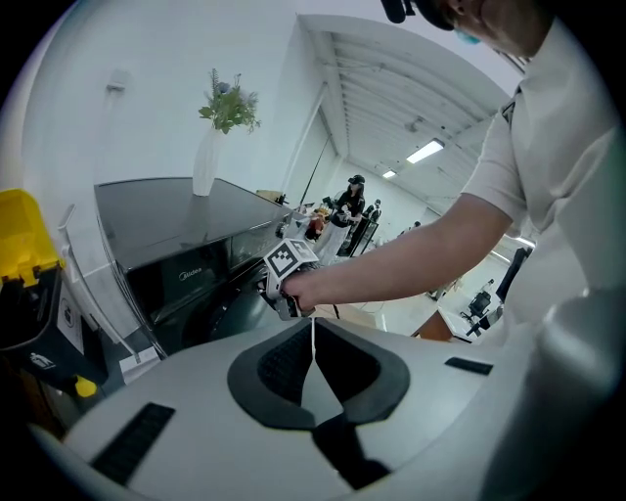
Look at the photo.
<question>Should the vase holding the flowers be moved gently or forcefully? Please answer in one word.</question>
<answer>Gently</answer>
<question>Checking: how far is the white vase at <202, 161> from my camera right now (millimeters)? Tell me briefly.</question>
<answer>Maybe 339 millimeters.</answer>
<question>Report the depth value at the point at <413, 209>. Use millimeters. Tell me briefly.</question>
<answer>Maybe 4238 millimeters.</answer>
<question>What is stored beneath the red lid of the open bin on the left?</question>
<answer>The lid of the bin on the left is yellow, not red.</answer>
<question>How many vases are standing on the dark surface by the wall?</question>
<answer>One vase</answer>
